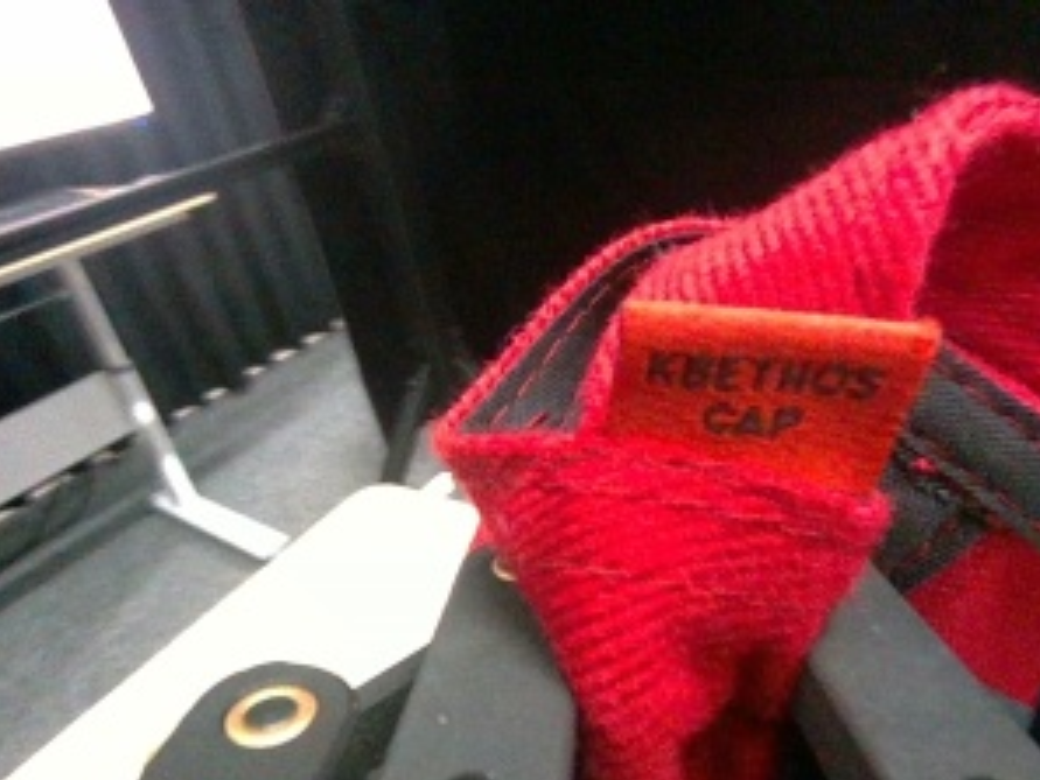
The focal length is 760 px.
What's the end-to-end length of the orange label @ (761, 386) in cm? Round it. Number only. 2
